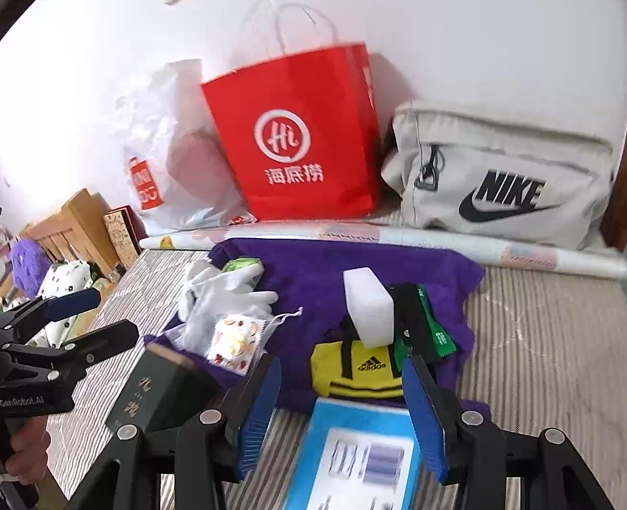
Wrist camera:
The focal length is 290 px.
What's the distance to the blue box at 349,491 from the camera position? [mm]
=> 148
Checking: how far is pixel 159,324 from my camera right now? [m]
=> 0.401
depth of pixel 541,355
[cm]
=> 22.9
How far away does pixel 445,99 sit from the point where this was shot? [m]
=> 0.388
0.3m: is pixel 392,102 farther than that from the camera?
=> Yes.
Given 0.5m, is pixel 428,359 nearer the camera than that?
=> Yes.
